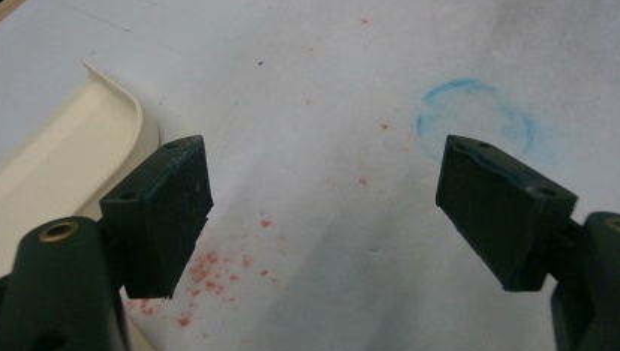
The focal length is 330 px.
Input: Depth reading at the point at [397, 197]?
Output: It's about 133mm away.
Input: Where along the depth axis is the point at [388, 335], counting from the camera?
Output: Maybe 112mm.
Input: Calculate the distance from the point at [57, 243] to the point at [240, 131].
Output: About 109mm.
